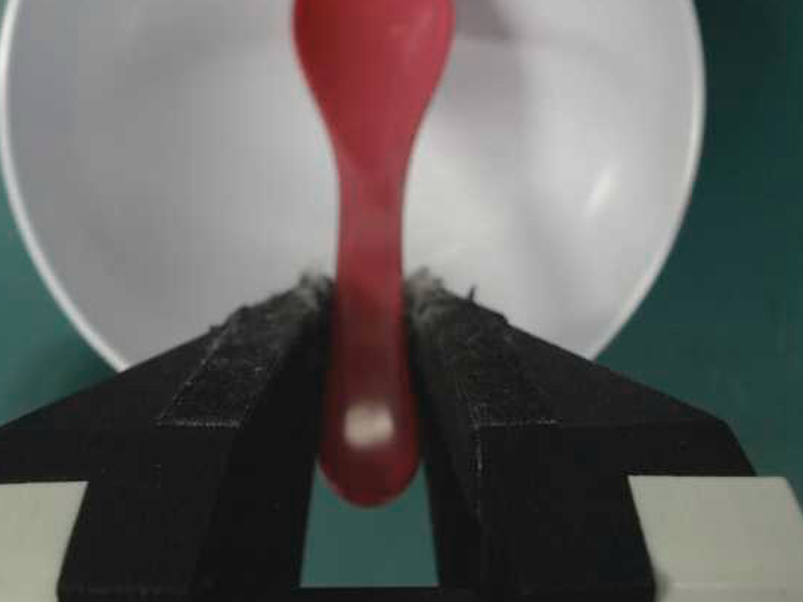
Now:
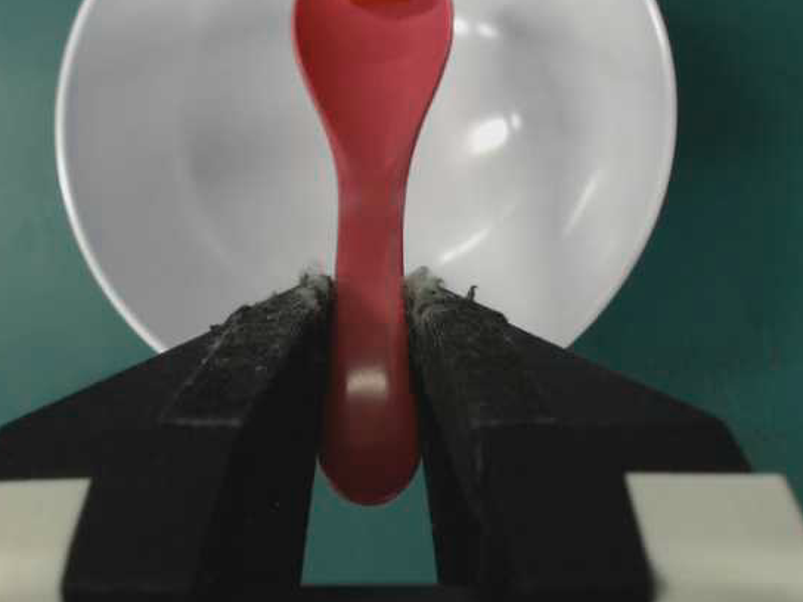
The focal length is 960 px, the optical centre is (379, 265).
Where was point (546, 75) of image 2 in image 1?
[560, 41]
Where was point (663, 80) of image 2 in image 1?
[691, 83]
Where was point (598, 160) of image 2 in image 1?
[611, 153]
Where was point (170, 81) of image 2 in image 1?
[131, 42]
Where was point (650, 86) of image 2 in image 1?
[675, 85]
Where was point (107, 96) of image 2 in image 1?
[56, 69]
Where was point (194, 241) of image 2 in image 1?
[161, 220]
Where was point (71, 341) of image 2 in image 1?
[40, 300]
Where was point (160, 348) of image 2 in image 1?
[118, 364]
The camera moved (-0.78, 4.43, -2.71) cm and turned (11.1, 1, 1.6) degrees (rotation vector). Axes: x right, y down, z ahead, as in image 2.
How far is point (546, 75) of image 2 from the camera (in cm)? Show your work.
In image 1: (560, 41)
Lens distortion: small
Without the rotation = (560, 41) rotated by (-11.1, -1, -1.6) degrees = (535, 227)
Disparity in y = 227 − 75 = 152 px
Pixels from centre = 227 − 265 = -38 px
Depth = (focal length × move down − pixels from centre × move ahead) ÷ disparity = (960 × 4.43 − (-38) × (-2.71)) ÷ 152 = (4252.8 − 102.98) ÷ 152 = 4149.82 ÷ 152 = 27.3 cm
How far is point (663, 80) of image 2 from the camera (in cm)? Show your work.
In image 1: (691, 83)
Lens distortion: small
Without the rotation = (691, 83) rotated by (-11.1, -1, -1.6) degrees = (665, 263)
Disparity in y = 263 − 80 = 183 px
Pixels from centre = 263 − 265 = -2 px
Depth = (focal length × move down − pixels from centre × move ahead) ÷ disparity = (960 × 4.43 − (-2) × (-2.71)) ÷ 183 = (4252.8 − 5.42) ÷ 183 = 4247.38 ÷ 183 = 23.2 cm
